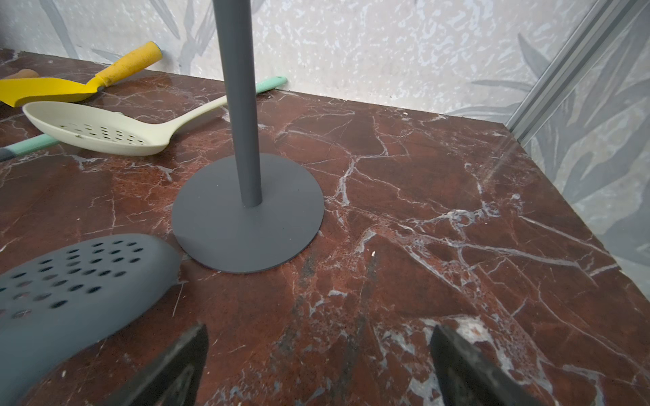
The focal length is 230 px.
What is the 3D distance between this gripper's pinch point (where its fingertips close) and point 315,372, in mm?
70

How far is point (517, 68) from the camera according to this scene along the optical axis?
1.192 ft

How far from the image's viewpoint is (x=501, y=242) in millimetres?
228

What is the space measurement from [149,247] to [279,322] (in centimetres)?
9.9

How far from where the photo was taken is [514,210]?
0.260 metres

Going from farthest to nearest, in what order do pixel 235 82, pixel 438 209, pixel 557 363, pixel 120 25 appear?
pixel 120 25 > pixel 438 209 > pixel 557 363 > pixel 235 82

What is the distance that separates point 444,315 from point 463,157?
22.6 cm

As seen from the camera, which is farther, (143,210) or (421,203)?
(421,203)

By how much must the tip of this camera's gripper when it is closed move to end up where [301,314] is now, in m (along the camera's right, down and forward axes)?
(-0.012, 0.024, 0.071)

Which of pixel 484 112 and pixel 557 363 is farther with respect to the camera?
pixel 484 112

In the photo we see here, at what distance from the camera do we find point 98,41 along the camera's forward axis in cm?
39.3

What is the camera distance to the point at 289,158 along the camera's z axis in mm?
276

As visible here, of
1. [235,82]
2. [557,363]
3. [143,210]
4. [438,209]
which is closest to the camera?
[235,82]

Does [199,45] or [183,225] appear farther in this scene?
[199,45]

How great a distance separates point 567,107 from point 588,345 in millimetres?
343

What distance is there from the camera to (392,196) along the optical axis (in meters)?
0.253

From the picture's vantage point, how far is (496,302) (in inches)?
7.36

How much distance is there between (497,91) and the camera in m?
0.389

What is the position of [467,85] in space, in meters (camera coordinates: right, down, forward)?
(0.255, -0.189, 0.388)

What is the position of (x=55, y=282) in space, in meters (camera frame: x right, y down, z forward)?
(-0.136, 0.038, 0.119)

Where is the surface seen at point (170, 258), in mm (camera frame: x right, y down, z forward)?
(-97, 33, 151)

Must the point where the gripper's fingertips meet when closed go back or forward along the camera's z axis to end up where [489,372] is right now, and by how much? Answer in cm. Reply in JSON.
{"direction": "back", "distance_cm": 2.8}

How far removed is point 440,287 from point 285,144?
22.3 cm

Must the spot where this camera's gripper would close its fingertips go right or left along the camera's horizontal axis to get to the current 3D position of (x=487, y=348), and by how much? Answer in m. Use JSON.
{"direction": "right", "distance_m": 0.122}

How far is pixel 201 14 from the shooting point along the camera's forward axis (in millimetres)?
357

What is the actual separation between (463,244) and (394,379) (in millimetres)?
137

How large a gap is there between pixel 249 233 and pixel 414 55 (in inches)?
14.56
